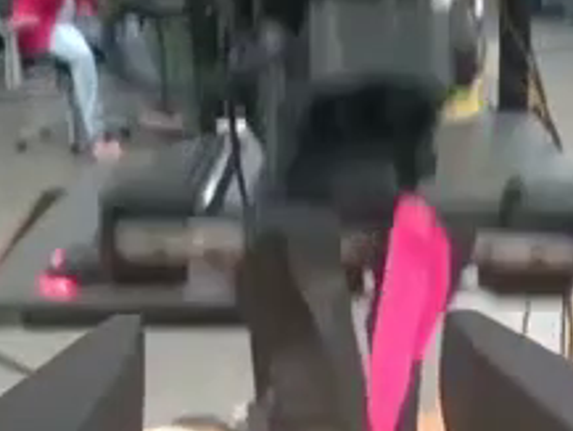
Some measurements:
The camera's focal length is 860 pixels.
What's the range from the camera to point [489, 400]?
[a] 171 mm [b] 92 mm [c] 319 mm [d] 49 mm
b
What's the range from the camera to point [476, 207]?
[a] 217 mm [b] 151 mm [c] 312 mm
c
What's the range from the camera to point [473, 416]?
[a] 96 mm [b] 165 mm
a
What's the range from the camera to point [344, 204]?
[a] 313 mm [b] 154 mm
a
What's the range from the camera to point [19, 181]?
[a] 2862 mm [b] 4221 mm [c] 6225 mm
b
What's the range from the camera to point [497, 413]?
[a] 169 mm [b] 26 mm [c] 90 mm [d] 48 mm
c
